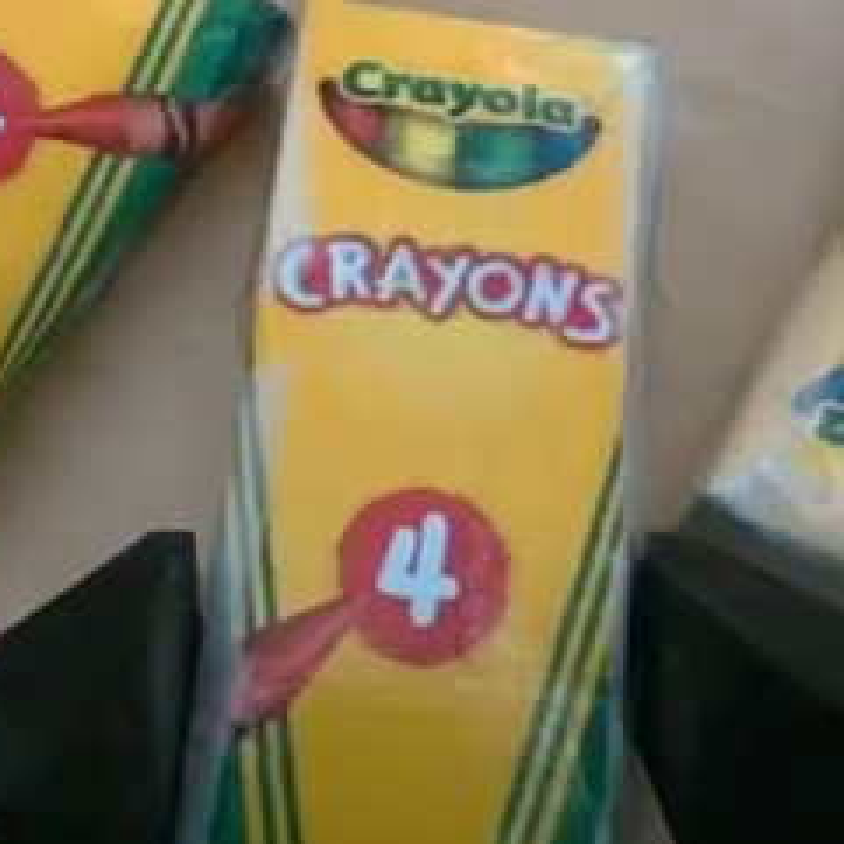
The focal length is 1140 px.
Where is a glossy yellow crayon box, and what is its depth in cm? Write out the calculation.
Pixel: (400, 765)
Edge pixels: (228, 491), (622, 523)
Size in the image = √((622 - 228)² + (523 - 491)²) = 395 px
Actual size ≈ 3.3 cm
Distance from the camera = focal length · actual size / size in the image = 1140 · 3.3 / 395 = 9.5 cm
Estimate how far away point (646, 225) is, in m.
0.104
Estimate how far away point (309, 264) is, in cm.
10.2
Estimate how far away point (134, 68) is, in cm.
10.9
